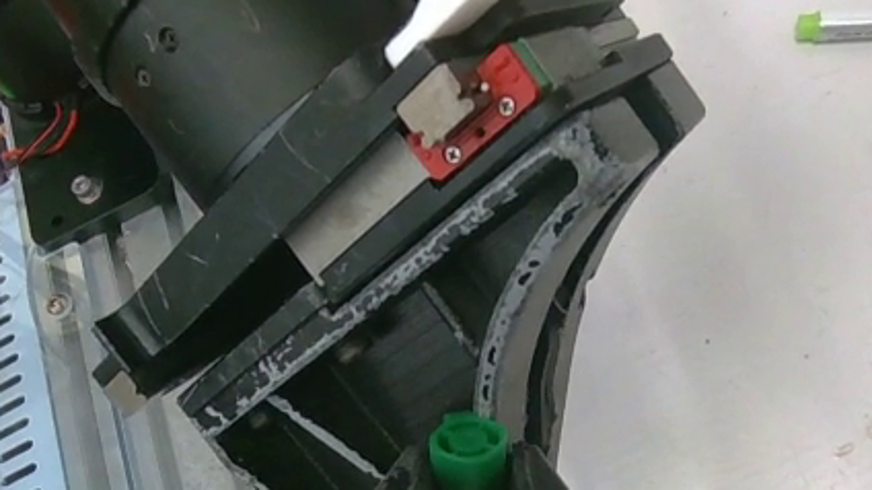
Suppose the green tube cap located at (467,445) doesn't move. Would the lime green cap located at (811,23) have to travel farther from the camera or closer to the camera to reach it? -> closer
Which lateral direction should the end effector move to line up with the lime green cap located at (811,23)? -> right
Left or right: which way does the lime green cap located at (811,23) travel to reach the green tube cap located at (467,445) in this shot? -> left
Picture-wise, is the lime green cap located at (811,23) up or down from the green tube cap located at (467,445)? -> up
